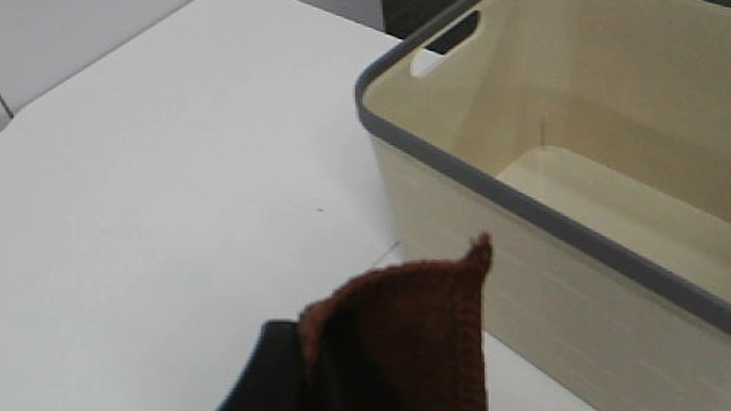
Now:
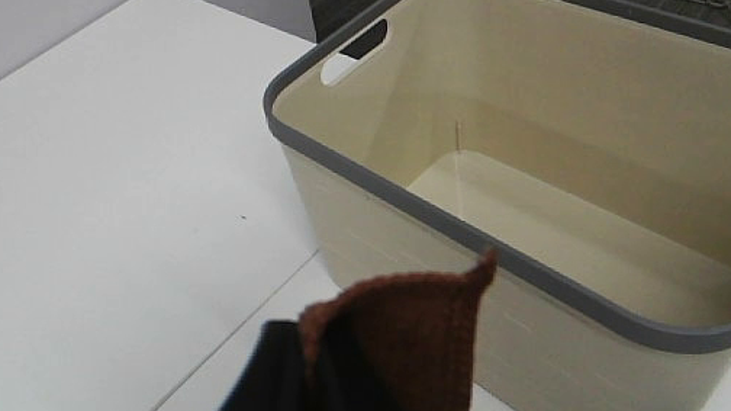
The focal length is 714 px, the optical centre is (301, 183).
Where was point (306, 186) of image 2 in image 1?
[395, 178]
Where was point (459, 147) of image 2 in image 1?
[544, 143]
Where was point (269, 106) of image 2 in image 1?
[359, 96]
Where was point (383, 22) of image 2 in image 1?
[476, 13]
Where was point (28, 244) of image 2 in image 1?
[111, 229]
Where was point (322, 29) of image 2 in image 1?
[391, 22]
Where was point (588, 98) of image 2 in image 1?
[691, 93]
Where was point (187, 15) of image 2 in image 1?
[264, 7]
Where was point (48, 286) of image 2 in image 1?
[131, 271]
